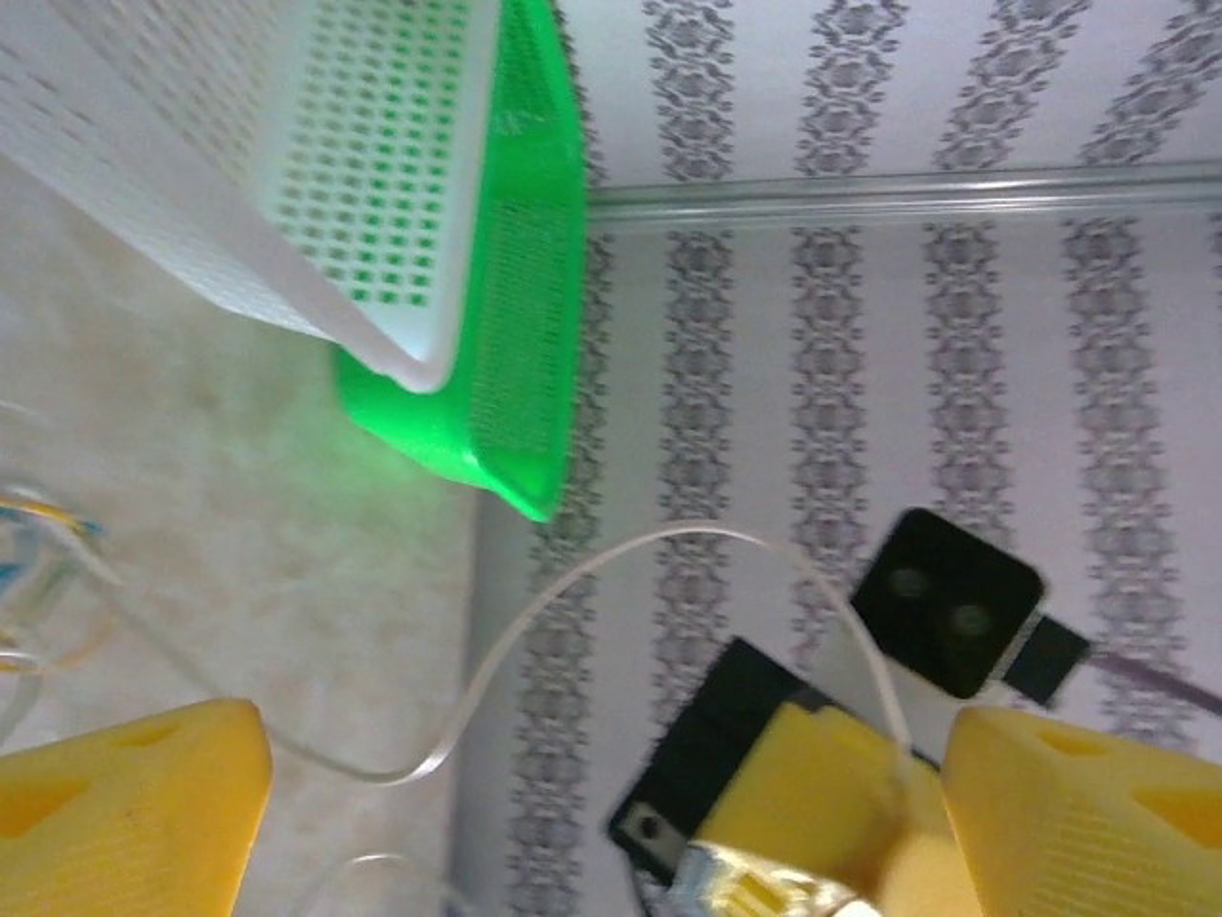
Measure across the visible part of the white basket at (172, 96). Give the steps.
Real span ≈ 18.3 cm
Edges: (65, 195), (476, 195)
Apparent span = 476 - 65 = 411 px
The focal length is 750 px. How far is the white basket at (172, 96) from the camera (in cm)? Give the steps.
Depth = focal length × real span / apparent span = 750 × 18.3 / 411 = 33.4 cm
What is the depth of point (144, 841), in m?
0.071
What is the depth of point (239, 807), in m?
0.089
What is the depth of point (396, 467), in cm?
54.8
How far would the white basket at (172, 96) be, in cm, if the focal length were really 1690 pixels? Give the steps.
Depth = focal length × real span / apparent span = 1690 × 18.3 / 411 = 75.2 cm
